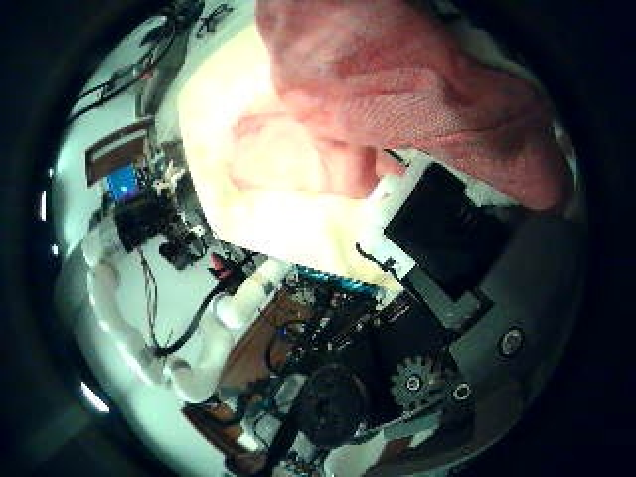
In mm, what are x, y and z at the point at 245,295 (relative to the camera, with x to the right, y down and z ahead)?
(-211, 192, 427)

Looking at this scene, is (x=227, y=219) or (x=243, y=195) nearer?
(x=243, y=195)

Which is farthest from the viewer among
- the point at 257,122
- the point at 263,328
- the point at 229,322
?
the point at 263,328

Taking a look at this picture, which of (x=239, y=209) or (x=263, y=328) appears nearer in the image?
(x=239, y=209)

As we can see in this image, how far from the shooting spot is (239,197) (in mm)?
465

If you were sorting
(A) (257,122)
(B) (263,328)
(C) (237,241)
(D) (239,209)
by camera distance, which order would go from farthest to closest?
(B) (263,328), (C) (237,241), (D) (239,209), (A) (257,122)

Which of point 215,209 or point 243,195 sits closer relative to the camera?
point 243,195

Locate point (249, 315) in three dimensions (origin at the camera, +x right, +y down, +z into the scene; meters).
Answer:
(-0.195, 0.250, 0.407)

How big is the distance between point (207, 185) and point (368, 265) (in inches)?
25.97

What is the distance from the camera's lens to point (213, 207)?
0.582 m

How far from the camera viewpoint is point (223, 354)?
313 millimetres

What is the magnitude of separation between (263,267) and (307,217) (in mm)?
275

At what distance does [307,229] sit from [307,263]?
131 mm

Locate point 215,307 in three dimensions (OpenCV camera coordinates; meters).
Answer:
(-0.307, 0.231, 0.393)

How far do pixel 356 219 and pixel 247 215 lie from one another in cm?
36.7

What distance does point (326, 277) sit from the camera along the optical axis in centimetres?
53.8

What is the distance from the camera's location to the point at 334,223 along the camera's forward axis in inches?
13.86

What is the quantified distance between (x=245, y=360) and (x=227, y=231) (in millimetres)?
1442

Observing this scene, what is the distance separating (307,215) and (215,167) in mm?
382

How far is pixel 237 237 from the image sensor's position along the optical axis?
23.86 inches

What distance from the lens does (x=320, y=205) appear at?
34.3cm

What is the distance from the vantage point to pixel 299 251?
46.5 cm

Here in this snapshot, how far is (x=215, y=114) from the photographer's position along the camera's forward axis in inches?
12.68
